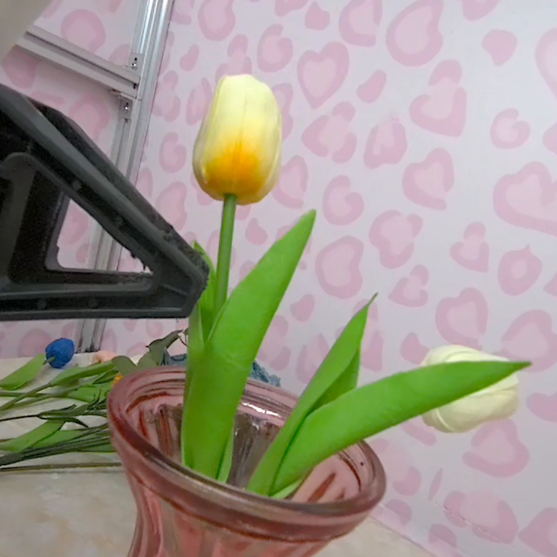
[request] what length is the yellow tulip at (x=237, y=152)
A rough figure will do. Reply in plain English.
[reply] The span of the yellow tulip at (x=237, y=152) along its longest direction is 2 inches.
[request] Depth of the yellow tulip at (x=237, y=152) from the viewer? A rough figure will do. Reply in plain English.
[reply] The distance between the lens and the yellow tulip at (x=237, y=152) is 8 inches.
